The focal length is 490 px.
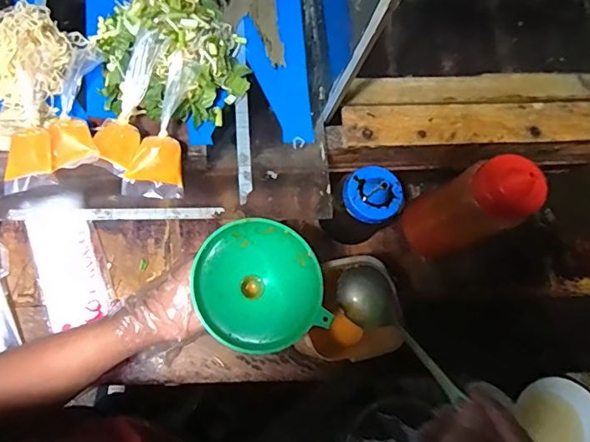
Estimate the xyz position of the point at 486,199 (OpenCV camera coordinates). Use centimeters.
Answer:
(17.3, -2.2, 49.1)

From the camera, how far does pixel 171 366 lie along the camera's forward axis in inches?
21.43

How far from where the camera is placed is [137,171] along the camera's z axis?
44.0cm

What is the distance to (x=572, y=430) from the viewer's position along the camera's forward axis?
88.4cm

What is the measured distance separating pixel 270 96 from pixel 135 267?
25.5 cm

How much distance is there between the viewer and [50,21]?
18.12 inches

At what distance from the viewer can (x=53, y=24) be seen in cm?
46.3

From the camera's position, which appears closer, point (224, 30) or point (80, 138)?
point (80, 138)

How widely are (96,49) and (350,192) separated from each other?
0.30 m

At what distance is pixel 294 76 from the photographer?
1.706 ft

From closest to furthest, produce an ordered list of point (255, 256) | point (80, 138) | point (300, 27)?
1. point (80, 138)
2. point (255, 256)
3. point (300, 27)

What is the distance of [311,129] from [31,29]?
296 millimetres

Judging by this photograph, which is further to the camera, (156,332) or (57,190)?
(57,190)

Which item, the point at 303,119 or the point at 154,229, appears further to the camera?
the point at 154,229

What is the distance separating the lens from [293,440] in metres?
1.39

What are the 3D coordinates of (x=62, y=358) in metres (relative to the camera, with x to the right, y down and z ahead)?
(-0.207, 0.123, 0.414)

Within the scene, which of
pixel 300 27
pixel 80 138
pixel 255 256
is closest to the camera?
pixel 80 138

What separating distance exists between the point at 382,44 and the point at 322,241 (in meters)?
0.30

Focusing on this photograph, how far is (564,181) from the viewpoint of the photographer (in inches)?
25.81

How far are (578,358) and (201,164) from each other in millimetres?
496

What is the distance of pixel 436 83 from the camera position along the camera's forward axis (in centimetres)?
54.6

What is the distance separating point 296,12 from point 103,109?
0.802 ft

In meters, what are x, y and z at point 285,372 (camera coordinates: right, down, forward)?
(-0.015, 0.170, 0.570)
